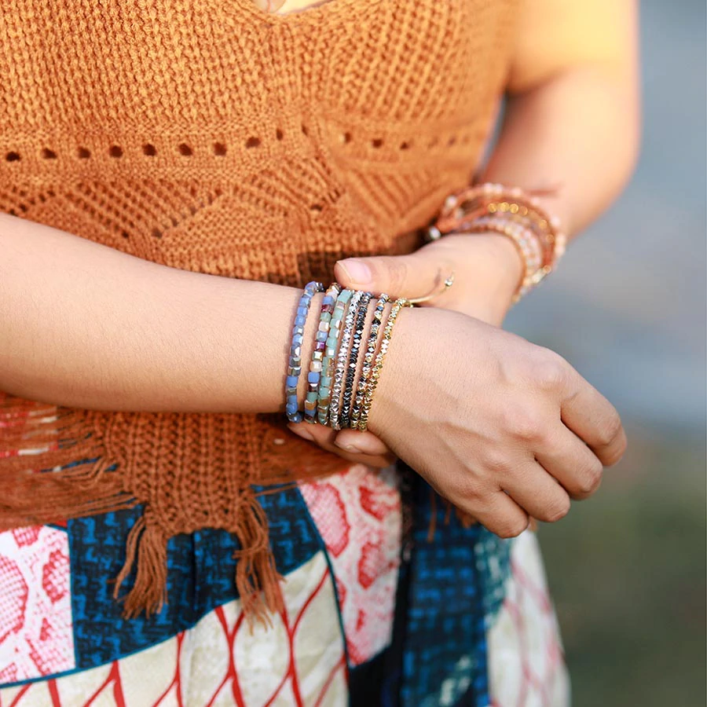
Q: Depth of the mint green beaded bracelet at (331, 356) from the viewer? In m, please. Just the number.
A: 0.500
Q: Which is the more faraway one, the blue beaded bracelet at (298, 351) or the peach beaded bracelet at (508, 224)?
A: peach beaded bracelet
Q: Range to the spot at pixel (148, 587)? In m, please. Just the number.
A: 0.527
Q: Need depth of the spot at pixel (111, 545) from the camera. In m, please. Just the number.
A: 0.529
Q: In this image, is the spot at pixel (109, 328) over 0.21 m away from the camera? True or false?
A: true
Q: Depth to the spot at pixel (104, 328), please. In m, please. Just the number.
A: 0.495
